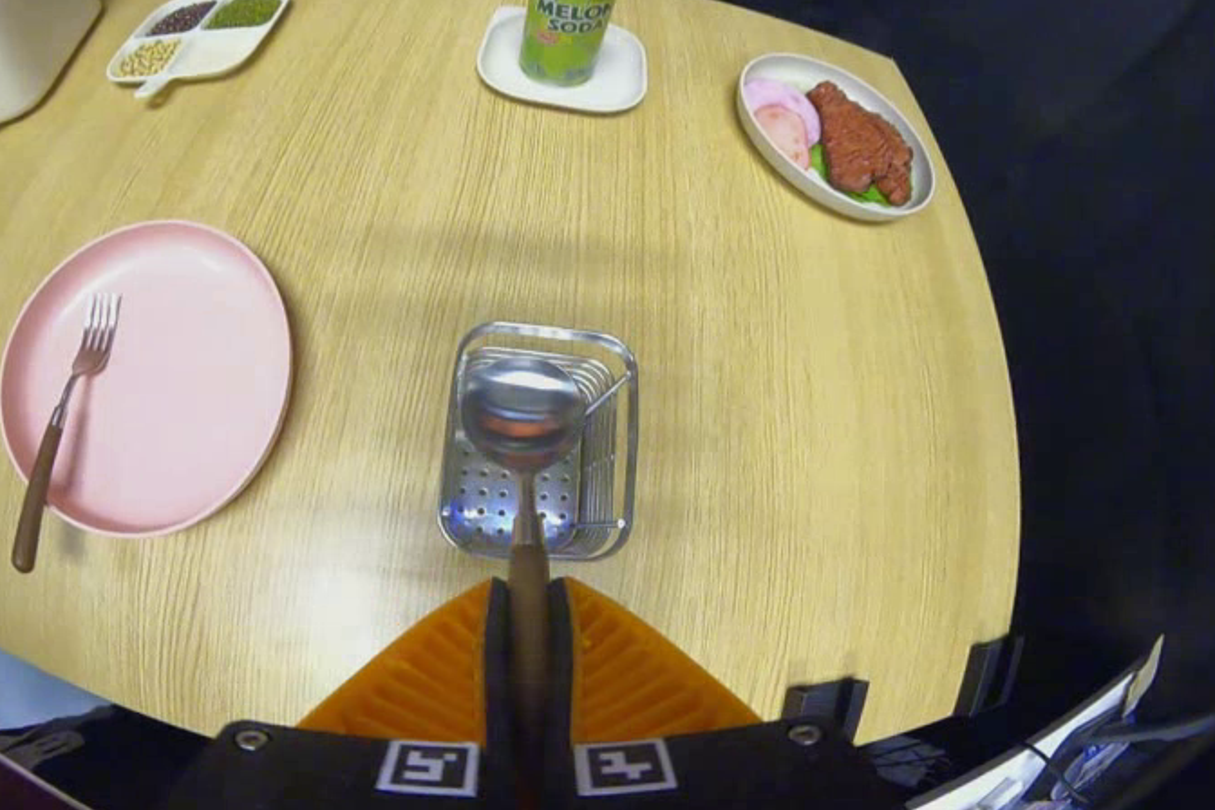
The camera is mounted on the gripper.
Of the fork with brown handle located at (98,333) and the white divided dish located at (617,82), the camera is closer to the fork with brown handle.
